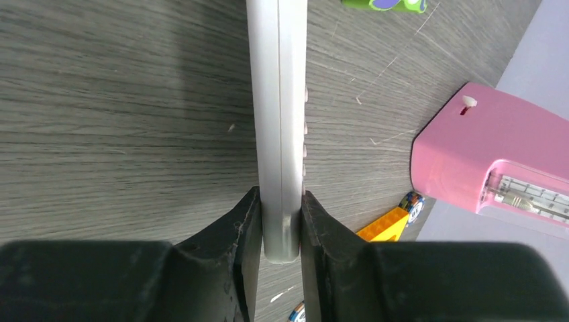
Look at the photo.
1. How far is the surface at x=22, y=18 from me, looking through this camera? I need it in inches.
3.2 inches
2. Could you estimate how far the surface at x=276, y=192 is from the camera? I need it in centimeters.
10.8 centimeters
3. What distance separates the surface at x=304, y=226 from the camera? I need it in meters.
0.106 meters
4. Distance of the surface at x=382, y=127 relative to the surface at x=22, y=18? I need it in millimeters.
214 millimeters
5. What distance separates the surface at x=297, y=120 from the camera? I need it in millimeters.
95 millimeters
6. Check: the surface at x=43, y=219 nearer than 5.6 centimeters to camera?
no
